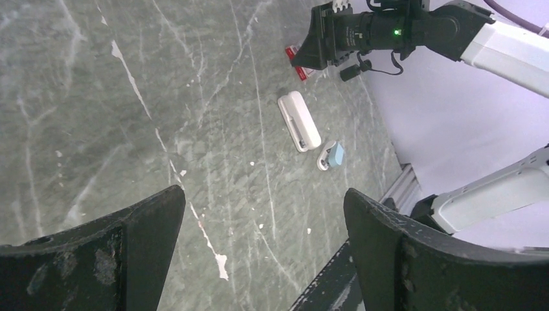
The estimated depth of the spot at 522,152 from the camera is 64 cm.
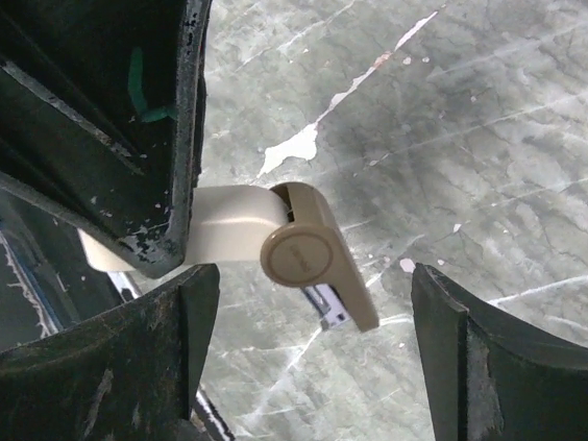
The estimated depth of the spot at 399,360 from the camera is 21 cm.
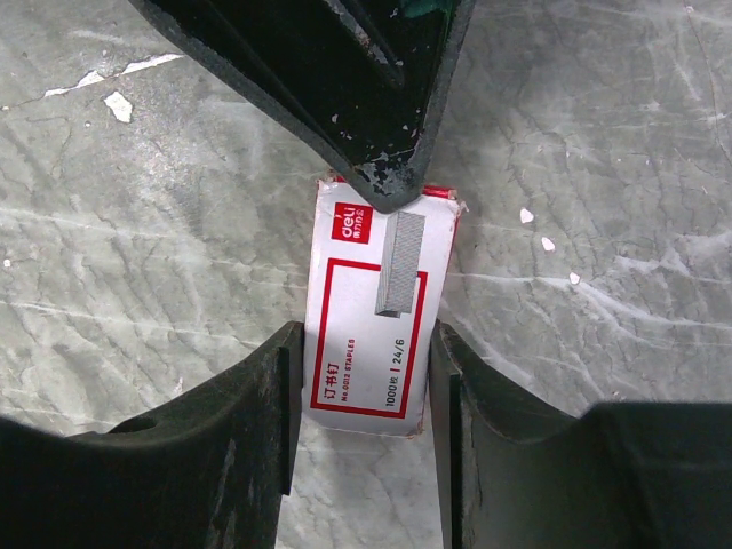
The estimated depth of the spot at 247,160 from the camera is 15 cm.
